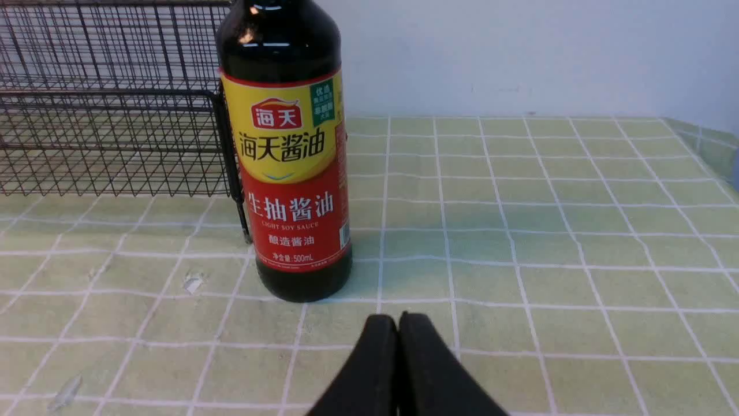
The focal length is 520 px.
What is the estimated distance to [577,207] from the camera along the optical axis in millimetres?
437

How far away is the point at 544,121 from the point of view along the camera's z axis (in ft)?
1.870

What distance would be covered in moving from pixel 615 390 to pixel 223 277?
255 millimetres

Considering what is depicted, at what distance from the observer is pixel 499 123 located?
1.860ft

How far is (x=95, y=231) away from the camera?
0.405m

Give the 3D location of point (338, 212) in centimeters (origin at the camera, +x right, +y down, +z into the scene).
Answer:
(-2.5, -0.3, 31.0)

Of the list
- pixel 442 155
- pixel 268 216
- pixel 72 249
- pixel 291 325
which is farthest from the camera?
pixel 442 155

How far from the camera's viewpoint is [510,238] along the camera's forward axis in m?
0.401

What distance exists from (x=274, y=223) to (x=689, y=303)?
271mm

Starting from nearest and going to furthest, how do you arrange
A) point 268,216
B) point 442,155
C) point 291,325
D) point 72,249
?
point 268,216
point 291,325
point 72,249
point 442,155

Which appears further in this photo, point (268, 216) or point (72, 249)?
point (72, 249)

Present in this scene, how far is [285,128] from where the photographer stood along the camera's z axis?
0.836 feet

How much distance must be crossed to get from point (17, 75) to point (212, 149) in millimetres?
250

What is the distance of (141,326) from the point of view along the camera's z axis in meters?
0.326

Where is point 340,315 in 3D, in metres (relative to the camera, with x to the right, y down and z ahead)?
(-0.026, 0.062, 0.334)

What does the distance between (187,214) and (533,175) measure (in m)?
0.303

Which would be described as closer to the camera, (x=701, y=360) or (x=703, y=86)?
(x=701, y=360)

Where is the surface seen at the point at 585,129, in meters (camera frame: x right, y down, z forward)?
(0.216, -0.093, 0.555)

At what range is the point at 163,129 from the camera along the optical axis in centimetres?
54.4

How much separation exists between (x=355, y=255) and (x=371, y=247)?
0.59 inches

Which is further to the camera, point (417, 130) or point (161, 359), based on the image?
point (417, 130)

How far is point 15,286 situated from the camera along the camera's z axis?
353 mm

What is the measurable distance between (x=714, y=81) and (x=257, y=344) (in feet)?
1.770
